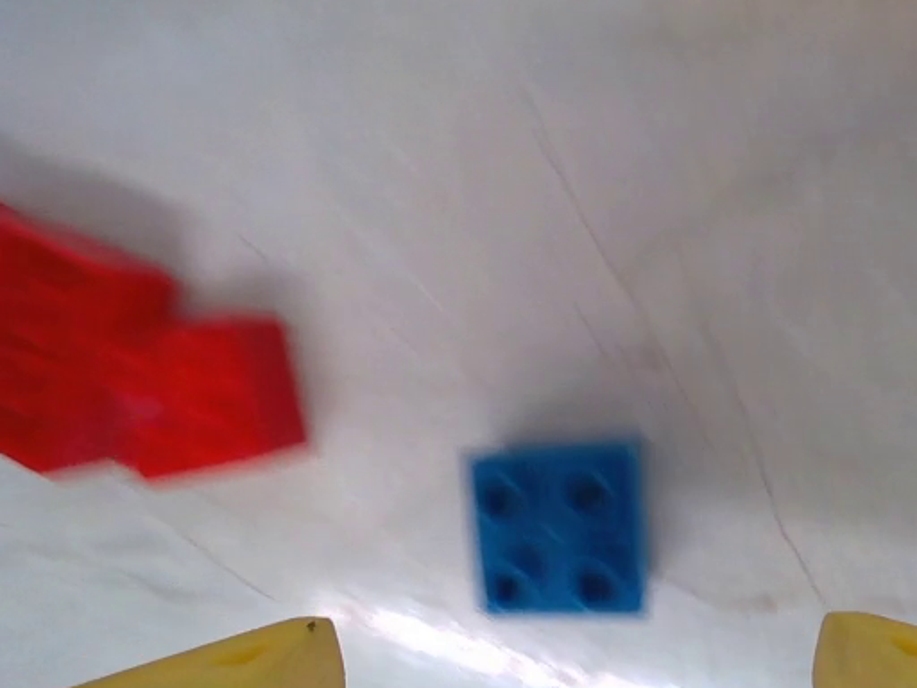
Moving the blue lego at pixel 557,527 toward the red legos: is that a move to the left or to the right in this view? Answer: left
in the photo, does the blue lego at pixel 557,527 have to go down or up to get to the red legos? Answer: up
